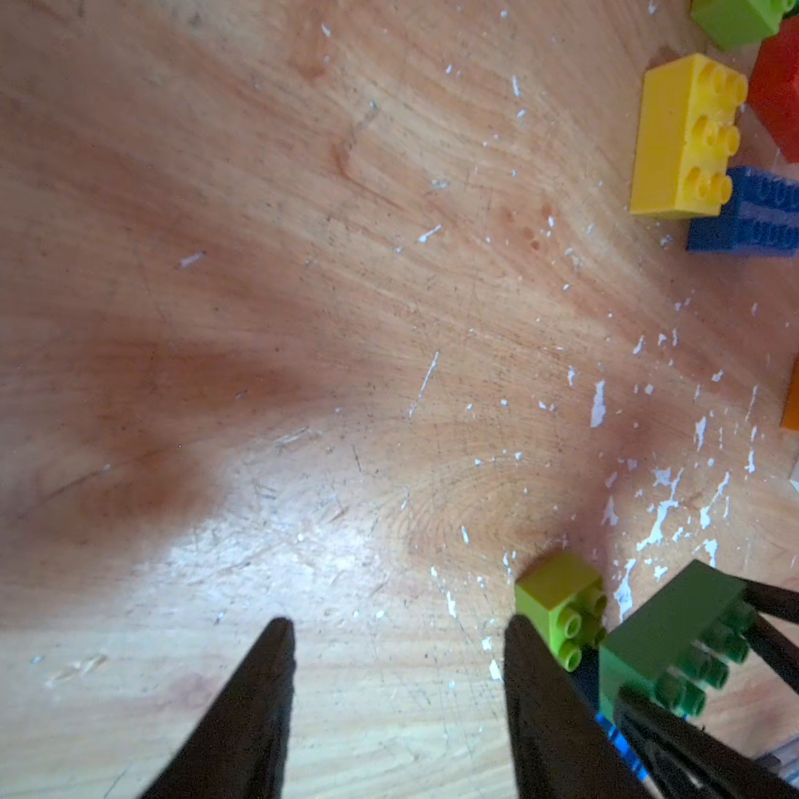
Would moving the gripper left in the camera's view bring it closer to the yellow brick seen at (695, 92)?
No.
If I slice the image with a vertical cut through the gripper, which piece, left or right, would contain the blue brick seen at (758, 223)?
Right.
